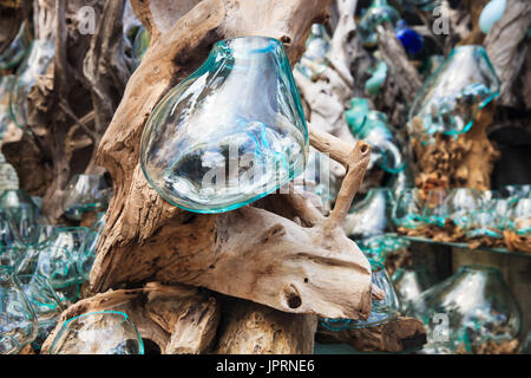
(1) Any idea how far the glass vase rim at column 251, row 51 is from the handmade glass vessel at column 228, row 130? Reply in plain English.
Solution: Going straight from the glass vase rim at column 251, row 51 to the handmade glass vessel at column 228, row 130 covers 10.7 centimeters.
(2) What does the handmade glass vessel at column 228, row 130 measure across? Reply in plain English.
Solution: The handmade glass vessel at column 228, row 130 is approximately 21.9 centimeters in width.
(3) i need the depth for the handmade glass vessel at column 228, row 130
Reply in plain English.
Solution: The depth of the handmade glass vessel at column 228, row 130 is 75.7 centimeters.
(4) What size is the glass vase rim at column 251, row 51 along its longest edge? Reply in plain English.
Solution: The true length of the glass vase rim at column 251, row 51, not its pixel size, is 8.4 centimeters.
